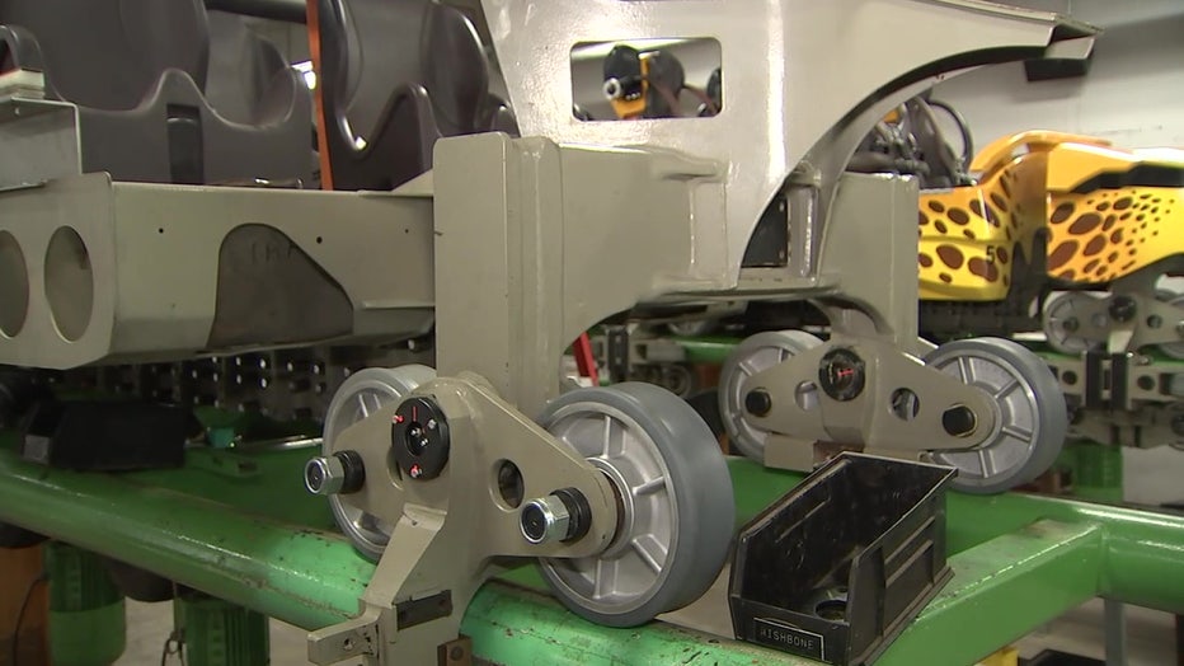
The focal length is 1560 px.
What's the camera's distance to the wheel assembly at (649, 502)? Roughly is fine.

5 feet

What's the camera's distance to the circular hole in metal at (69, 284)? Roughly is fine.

6 feet

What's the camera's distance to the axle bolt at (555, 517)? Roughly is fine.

5 feet

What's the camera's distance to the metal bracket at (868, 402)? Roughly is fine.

7 feet

